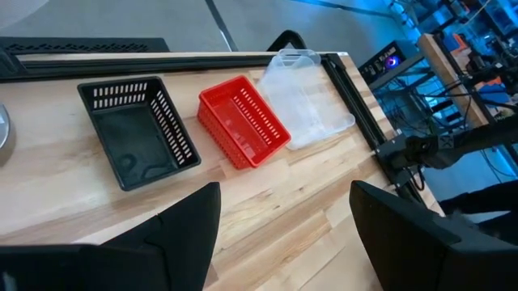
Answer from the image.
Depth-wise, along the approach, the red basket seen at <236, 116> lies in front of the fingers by 0.417 m.
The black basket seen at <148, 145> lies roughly 0.352 m from the fingertips.
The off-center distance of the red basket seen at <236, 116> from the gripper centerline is 0.061 m to the left.
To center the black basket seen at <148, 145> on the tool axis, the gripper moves 0.187 m to the left and 0.080 m down.
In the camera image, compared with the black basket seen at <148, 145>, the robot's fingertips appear lower.
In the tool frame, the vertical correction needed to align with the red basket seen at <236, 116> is 0.064 m down.
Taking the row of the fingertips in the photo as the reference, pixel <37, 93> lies above it.
